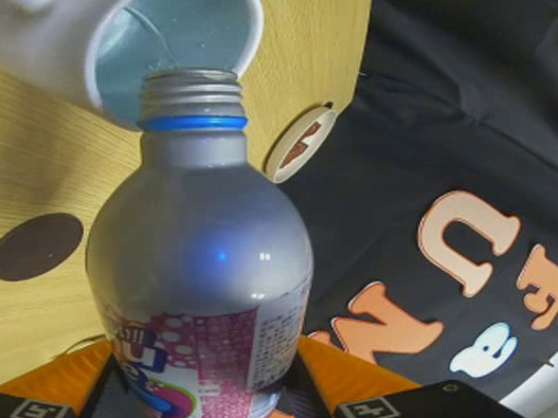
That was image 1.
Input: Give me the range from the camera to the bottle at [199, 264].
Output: roughly 0.079 m
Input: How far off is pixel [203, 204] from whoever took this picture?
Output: roughly 0.083 m
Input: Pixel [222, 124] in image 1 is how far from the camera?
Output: roughly 0.086 m
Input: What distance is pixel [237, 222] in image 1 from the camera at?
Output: roughly 0.084 m
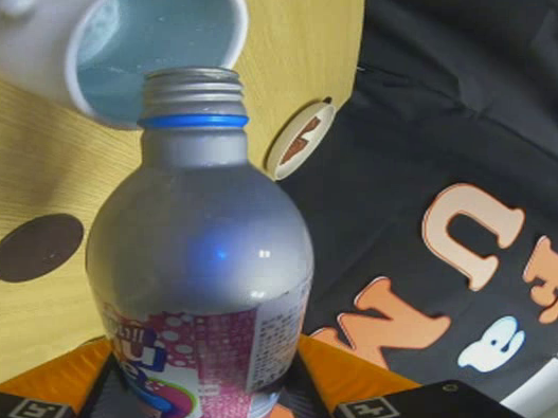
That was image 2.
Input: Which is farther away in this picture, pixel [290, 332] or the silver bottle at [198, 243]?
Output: pixel [290, 332]
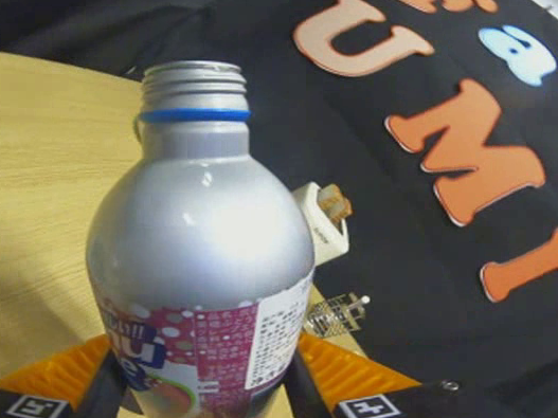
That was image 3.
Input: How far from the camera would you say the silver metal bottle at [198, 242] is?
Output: roughly 0.078 m
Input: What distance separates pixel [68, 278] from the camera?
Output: roughly 0.284 m
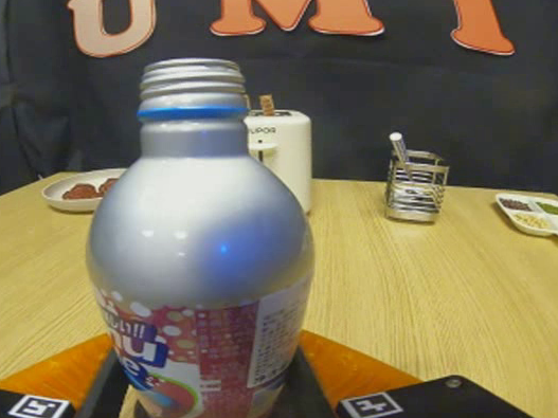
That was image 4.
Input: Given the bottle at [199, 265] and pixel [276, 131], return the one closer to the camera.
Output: the bottle at [199, 265]
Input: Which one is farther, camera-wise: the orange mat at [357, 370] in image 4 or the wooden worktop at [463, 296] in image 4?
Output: the wooden worktop
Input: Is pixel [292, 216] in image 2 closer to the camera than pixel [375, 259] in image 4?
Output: yes
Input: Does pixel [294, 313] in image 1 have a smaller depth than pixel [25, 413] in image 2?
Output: no
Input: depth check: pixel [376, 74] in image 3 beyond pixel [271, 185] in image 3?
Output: yes
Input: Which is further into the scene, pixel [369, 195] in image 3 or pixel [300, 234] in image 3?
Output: pixel [369, 195] in image 3
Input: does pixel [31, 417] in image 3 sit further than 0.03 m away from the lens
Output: yes
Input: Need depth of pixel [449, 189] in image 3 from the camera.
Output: roughly 0.819 m
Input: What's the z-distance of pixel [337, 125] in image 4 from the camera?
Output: roughly 0.763 m
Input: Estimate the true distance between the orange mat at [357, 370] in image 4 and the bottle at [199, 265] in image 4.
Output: roughly 0.076 m
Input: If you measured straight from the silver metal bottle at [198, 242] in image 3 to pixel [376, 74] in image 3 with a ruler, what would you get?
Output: roughly 0.930 m
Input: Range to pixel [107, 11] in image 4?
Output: roughly 0.705 m
